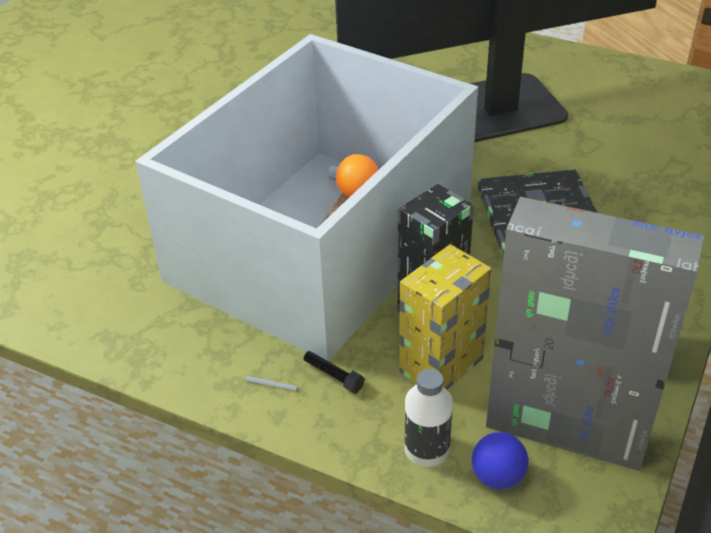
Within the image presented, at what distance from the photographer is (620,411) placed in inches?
43.45

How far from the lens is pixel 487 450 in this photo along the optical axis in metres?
1.111

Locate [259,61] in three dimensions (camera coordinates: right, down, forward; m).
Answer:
(-0.190, -0.403, 1.895)

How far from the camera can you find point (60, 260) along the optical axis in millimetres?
1470

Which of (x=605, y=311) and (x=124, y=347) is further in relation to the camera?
(x=124, y=347)

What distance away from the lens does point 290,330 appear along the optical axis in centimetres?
130.7

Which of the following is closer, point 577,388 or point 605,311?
point 605,311

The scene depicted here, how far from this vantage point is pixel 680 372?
1.272m

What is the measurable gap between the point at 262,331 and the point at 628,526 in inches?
21.52

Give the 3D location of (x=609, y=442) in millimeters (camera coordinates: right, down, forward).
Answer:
(302, 210, 1145)

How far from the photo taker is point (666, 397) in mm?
1241

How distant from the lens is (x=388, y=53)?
1595 mm

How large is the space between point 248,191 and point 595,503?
2.338 ft

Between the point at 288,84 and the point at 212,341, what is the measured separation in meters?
0.431

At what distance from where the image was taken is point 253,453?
3.973ft

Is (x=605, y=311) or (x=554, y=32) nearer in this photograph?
(x=605, y=311)

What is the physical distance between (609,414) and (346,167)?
1.899 ft
